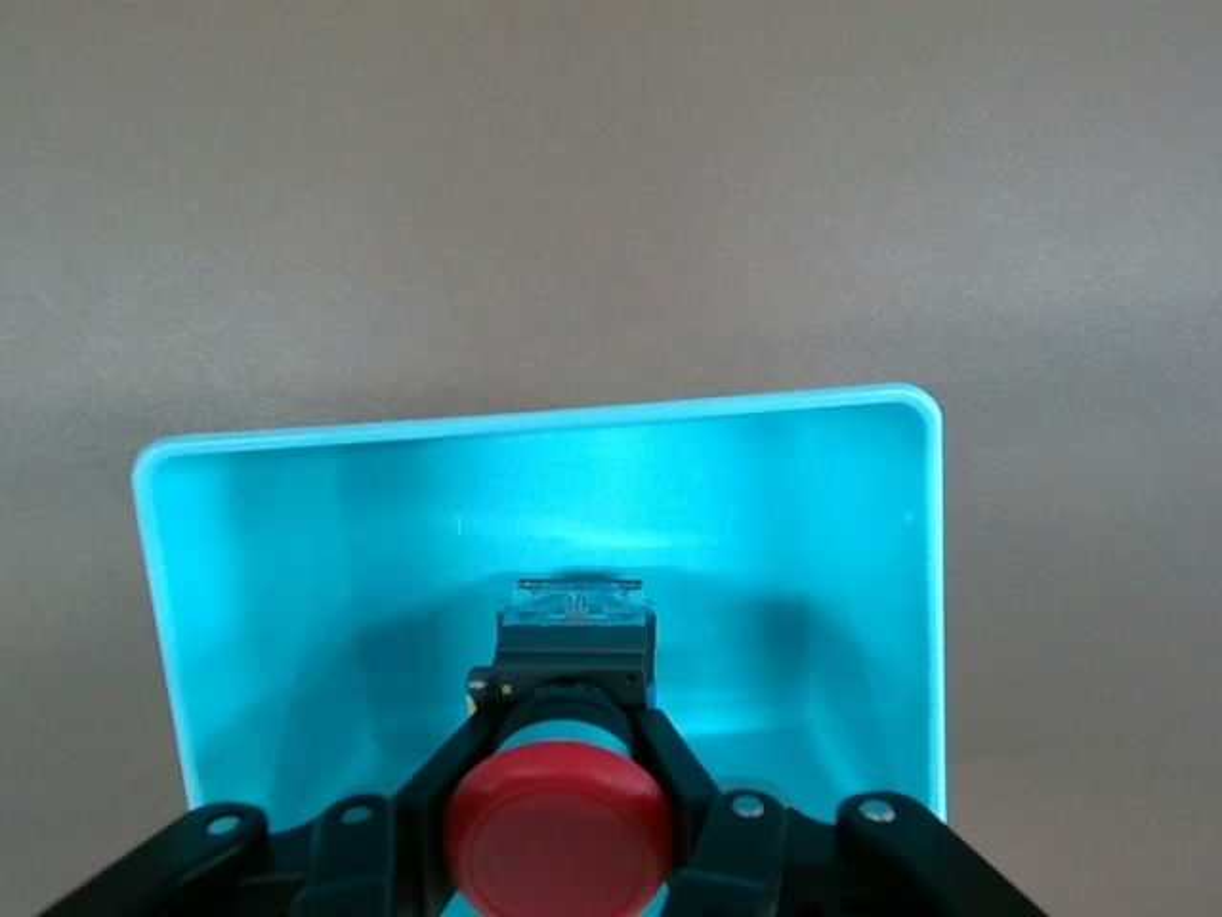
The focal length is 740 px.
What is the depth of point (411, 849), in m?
0.108
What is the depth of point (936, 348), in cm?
19.8
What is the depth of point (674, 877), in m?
0.091
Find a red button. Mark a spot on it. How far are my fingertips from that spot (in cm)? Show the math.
Where the fingertips would meet: at (570, 746), depth ≈ 16.4 cm
Red button: at (558, 826), depth ≈ 11.7 cm
Forward = object depth - fingertip depth = 11.7 - 16.4 = -4.7 cm
Right of the fingertips ≈ 0.1 cm
Down from the fingertips ≈ -0.5 cm
Straight-line distance = √(forward² + right² + down²) = √((-4.7)² + 0.1² + (-0.5)²) = 4.7 cm
